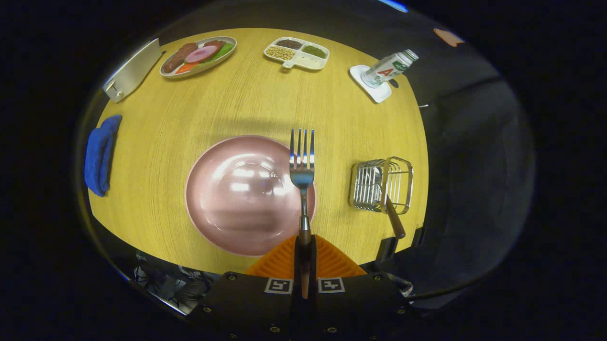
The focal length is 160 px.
whats closer to the camera the fork near (x=303, y=172) or the bottle near (x=389, y=69)
fork

Identify whichever of the pink plate near (x=213, y=198) and the spoon near (x=391, y=216) lies farther from the camera.
pink plate

Is the distance from the camera to the point at (x=244, y=118) smaller than the distance from the camera to the point at (x=303, y=62)?
Yep.

What depth would a depth sensor at the camera report for the point at (x=319, y=154), in inches? Leave out the unit.
11.3

Which has more distance from the camera: the point at (x=372, y=90) or the point at (x=260, y=165)?
point at (x=372, y=90)

Work out how far the point at (x=270, y=185) is from the camera's viewpoint. Measure in inches. Leave out the unit.
9.6

Find the distance between the point at (x=282, y=140) and the camera. Measure in inches. Leave out the unit.
10.5

